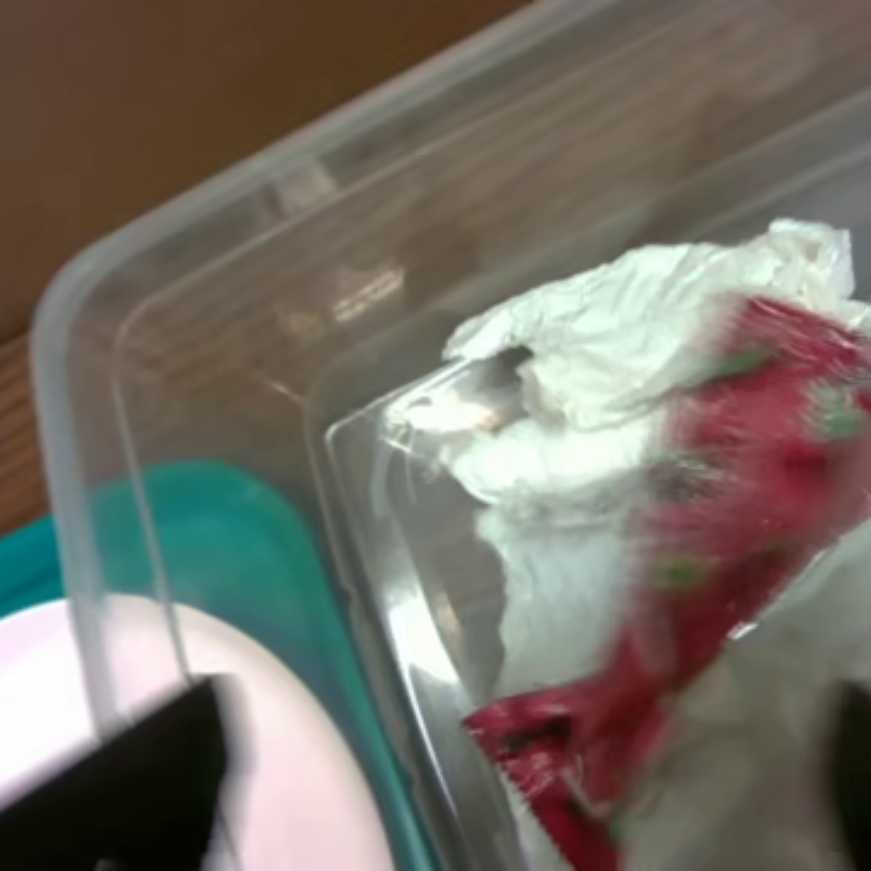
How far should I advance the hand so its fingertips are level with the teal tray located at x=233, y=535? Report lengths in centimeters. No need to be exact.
12
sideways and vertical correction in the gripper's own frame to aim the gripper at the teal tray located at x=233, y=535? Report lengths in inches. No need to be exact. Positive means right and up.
[-3, -2]
